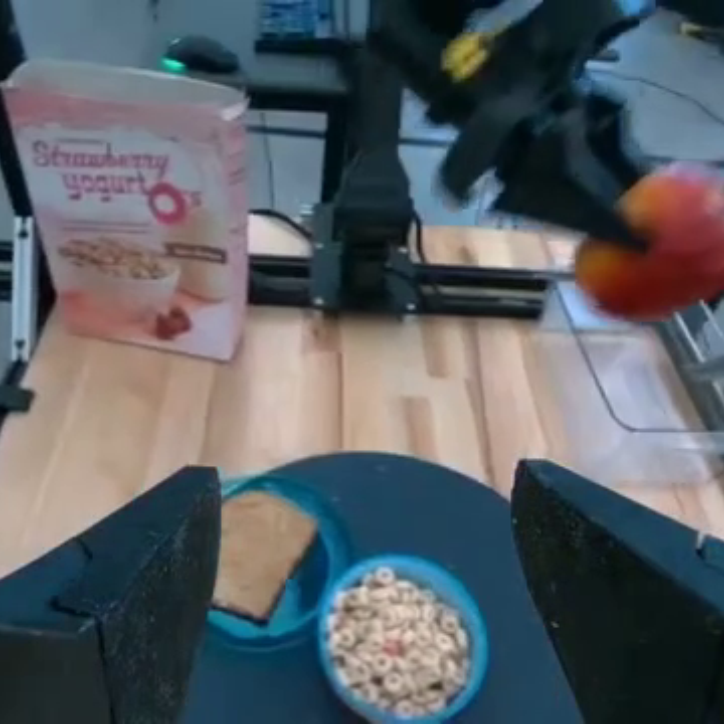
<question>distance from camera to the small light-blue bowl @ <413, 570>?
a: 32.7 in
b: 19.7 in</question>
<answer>b: 19.7 in</answer>
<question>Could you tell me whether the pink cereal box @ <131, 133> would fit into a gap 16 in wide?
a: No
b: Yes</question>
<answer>b: Yes</answer>
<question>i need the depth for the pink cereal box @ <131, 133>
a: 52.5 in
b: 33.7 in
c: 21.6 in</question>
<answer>c: 21.6 in</answer>
